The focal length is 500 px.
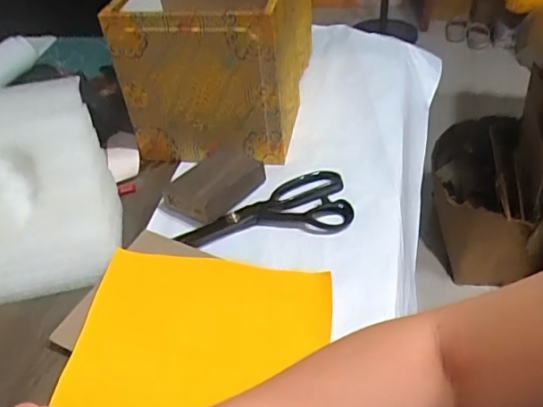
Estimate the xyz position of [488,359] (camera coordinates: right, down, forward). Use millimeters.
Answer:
(138, 99, 310)

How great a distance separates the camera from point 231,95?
0.570 meters

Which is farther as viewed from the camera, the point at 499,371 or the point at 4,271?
the point at 4,271

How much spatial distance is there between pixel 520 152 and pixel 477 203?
15.4 cm

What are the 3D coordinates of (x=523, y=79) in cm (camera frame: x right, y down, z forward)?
(115.1, -56.0, 232.6)

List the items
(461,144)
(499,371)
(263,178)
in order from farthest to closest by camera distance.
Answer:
(461,144)
(263,178)
(499,371)

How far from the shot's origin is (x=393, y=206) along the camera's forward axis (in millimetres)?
541

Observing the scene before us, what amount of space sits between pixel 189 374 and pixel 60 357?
0.404 feet

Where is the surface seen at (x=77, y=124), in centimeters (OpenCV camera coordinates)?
(-18.5, -7.4, 49.3)

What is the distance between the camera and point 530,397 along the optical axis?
306 mm

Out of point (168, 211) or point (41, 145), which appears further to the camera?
point (168, 211)

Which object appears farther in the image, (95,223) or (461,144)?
(461,144)

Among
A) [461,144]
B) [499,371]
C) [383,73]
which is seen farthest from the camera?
[461,144]

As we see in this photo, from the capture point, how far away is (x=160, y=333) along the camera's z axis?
429mm

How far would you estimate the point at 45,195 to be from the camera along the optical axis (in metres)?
0.500

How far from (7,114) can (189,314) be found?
248 millimetres

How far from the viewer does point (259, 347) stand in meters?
0.420

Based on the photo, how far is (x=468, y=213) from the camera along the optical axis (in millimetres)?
1265

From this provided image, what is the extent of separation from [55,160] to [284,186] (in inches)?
9.30

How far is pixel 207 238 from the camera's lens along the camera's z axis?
1.699 feet

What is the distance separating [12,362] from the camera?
1.447 feet

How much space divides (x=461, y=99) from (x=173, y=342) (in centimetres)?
182.8

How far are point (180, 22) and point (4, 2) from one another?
626mm
